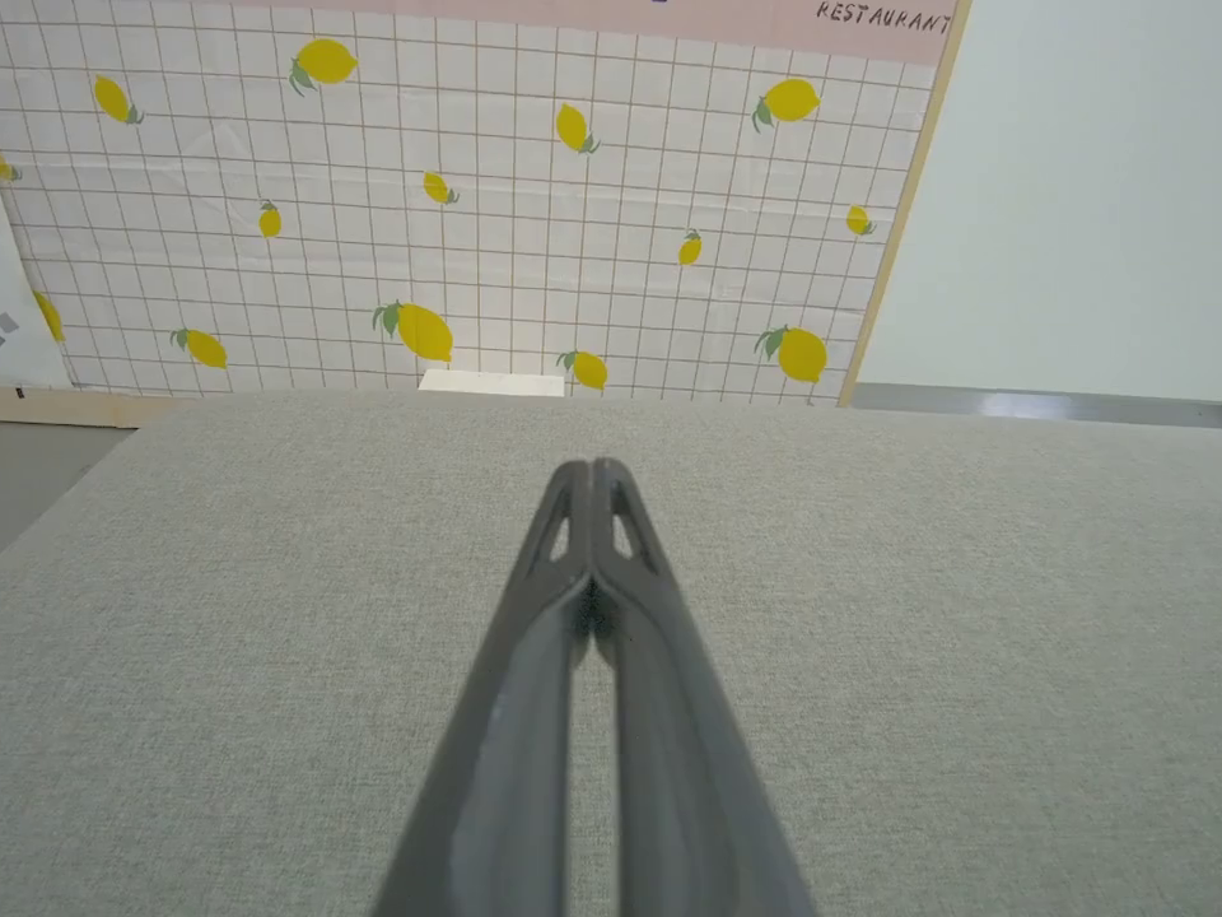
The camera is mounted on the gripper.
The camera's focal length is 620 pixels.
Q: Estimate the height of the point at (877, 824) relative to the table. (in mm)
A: about 0 mm
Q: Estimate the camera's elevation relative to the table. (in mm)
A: about 212 mm
